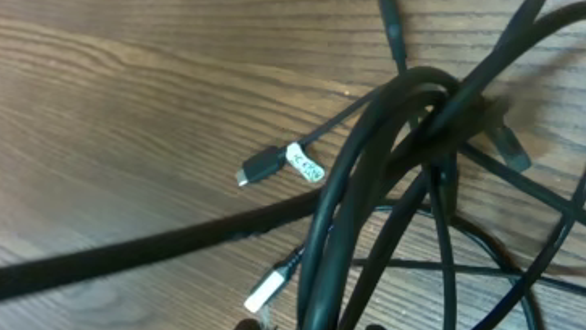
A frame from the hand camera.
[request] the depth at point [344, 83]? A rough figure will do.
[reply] 249 millimetres
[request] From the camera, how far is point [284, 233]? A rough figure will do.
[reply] 276 millimetres
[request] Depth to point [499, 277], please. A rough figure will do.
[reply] 216 millimetres
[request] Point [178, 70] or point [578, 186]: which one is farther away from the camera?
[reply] Point [178, 70]
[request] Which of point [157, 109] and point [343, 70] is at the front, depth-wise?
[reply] Point [343, 70]
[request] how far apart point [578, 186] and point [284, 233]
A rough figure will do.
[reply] 142 millimetres
